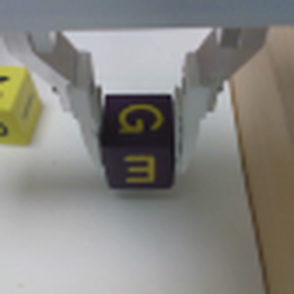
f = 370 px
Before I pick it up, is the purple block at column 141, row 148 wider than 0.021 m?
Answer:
yes
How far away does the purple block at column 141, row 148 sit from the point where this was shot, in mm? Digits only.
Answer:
183
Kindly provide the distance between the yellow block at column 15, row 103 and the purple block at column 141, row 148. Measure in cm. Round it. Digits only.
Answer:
8
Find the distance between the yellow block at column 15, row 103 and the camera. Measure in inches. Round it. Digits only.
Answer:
8
